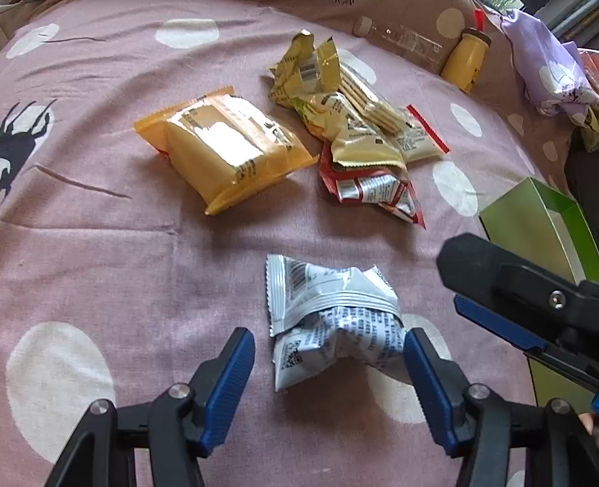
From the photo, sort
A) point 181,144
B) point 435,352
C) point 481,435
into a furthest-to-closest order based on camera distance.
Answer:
point 181,144 > point 435,352 > point 481,435

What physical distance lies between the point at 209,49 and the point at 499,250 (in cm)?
27.3

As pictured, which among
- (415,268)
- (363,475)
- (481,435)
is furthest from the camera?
(415,268)

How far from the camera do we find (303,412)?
0.418ft

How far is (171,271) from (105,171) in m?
0.079

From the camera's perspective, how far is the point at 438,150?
26.9 centimetres

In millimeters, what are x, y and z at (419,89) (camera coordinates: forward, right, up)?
(345, 160, 217)

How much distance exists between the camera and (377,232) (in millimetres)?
197

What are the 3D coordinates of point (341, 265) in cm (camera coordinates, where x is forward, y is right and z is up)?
(17.5, 2.5, -1.3)

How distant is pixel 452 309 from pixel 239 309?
15.1 cm

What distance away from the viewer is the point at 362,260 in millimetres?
182

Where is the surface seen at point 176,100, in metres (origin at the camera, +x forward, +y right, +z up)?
(0.188, -0.094, 0.106)

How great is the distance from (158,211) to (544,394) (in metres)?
0.336

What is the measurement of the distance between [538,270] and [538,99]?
2.174 feet

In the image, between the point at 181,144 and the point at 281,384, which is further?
the point at 181,144

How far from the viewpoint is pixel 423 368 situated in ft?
0.277

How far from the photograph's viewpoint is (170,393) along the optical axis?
0.073 meters

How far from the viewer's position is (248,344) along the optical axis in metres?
0.110

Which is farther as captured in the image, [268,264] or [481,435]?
[268,264]

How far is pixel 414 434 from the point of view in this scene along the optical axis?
0.136 metres

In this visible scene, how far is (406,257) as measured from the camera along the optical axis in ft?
0.646

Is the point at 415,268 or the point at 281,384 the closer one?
the point at 281,384

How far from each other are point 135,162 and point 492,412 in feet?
0.675
